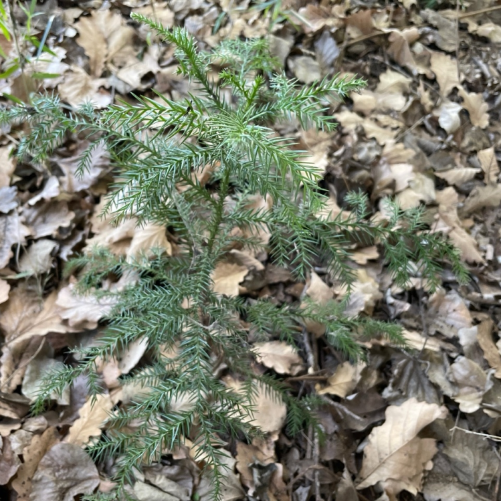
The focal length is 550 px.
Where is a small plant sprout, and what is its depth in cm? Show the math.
Position in the image: (205, 222)
Edges: (211, 496), (238, 41)
Span in pixels = √((238 - 211)² + (496 - 41)²) = 456 px
Physical span ≈ 35.2 cm
Depth = focal length × physical span / span in pixels = 550 × 35.2 / 456 = 42.5 cm
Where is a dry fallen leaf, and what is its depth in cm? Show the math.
Position in the image: (400, 447)
Edges: (363, 488), (425, 403)
Span in pixels = √((425 - 363)² + (488 - 403)²) = 105 px
Physical span ≈ 9.7 cm
Depth = focal length × physical span / span in pixels = 550 × 9.7 / 105 = 50.8 cm
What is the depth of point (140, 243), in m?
0.58
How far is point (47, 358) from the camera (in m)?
0.55
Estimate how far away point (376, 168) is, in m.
0.66
